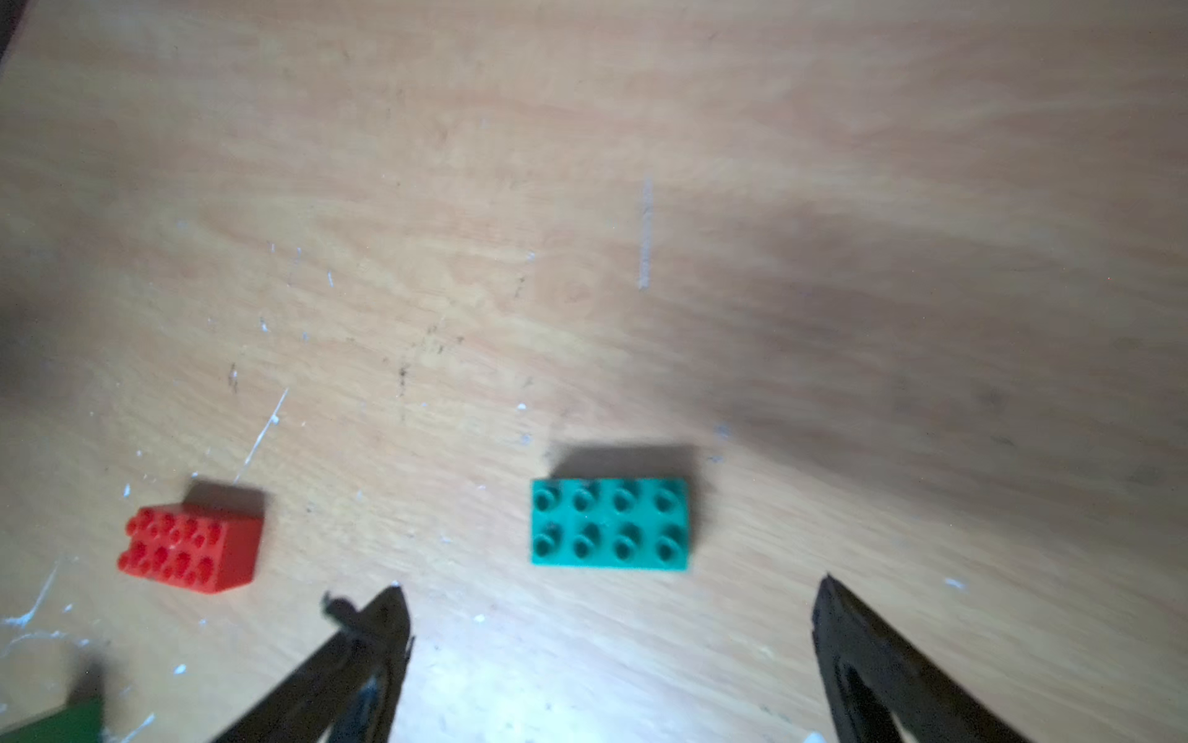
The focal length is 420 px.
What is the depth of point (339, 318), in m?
0.233
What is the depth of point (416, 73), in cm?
25.3
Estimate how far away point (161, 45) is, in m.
0.327
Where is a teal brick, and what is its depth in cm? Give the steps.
Pixel: (609, 523)
Endpoints: (531, 521), (691, 524)
Size in the image = √((691 − 531)² + (524 − 521)²) = 160 px
Physical size ≈ 6.3 cm
Distance = focal length × physical size / size in the image = 420 × 6.3 / 160 = 16.5 cm
